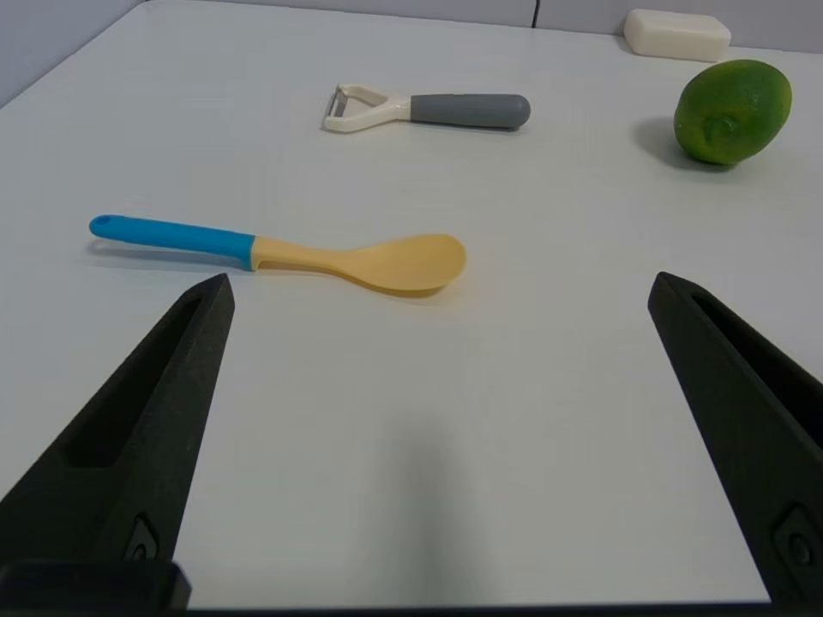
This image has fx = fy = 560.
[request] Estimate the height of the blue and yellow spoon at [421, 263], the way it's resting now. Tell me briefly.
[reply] It stands 19 mm high.
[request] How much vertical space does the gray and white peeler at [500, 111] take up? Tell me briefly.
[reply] I'd say 21 mm.
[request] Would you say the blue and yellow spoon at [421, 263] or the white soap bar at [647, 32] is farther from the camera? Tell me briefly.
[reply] The white soap bar, by depth.
